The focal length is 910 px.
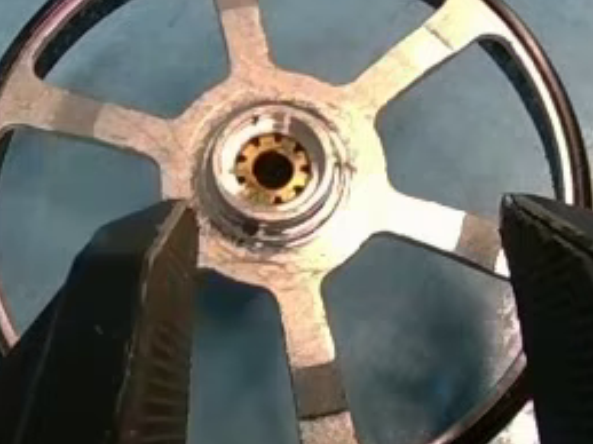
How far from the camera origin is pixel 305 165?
4.60 inches

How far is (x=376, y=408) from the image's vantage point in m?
0.133

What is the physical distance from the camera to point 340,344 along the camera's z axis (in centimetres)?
13.7

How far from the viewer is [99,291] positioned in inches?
3.21

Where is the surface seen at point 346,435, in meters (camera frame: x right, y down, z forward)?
(0.006, 0.026, 0.113)

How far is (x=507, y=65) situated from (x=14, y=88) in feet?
0.226

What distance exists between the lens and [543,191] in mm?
156

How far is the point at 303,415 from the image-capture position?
112mm

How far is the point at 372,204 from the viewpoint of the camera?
0.381 ft

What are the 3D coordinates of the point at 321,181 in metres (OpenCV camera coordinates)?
(0.003, -0.005, 0.116)

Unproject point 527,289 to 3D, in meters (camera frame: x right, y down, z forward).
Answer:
(0.027, 0.008, 0.106)

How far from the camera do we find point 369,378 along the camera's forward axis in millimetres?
135

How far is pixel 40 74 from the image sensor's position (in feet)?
0.415

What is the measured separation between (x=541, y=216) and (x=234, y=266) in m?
0.038
